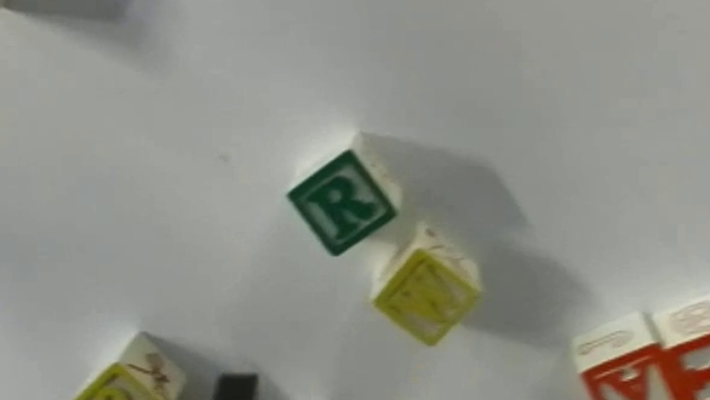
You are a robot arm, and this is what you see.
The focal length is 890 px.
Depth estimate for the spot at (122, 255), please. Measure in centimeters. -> 36.4
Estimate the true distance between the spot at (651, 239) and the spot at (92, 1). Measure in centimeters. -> 22.9
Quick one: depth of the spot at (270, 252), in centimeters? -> 35.9
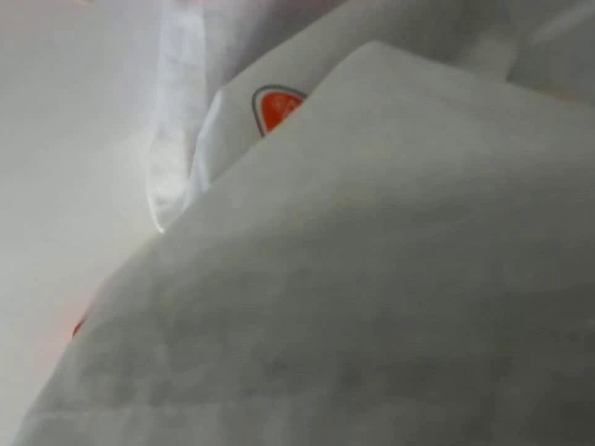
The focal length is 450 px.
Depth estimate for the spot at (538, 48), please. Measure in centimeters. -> 28.2
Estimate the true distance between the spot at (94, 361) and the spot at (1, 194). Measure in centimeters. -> 10.5
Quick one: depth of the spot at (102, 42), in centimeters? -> 15.1
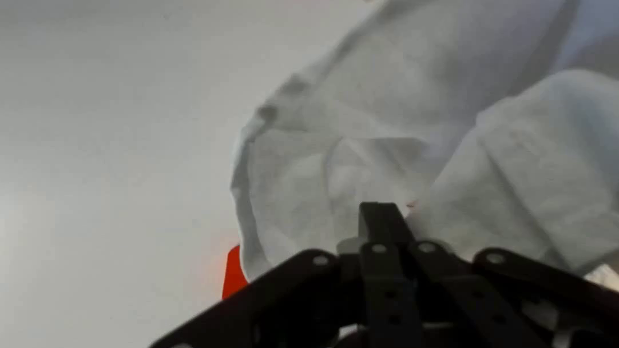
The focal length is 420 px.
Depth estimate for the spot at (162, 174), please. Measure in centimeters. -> 21.8
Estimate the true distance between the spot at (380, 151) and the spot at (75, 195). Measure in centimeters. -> 15.3
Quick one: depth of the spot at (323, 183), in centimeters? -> 18.7
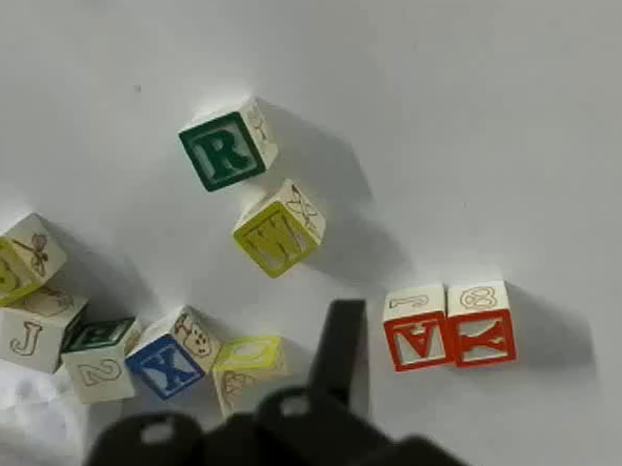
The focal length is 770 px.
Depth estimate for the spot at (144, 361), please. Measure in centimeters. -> 39.7
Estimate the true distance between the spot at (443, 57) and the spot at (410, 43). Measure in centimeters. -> 1.6
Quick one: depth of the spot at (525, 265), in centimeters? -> 38.6
